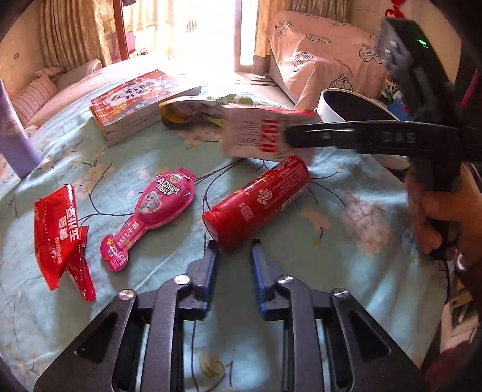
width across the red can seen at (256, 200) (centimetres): 3
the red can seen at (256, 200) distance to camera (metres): 0.12
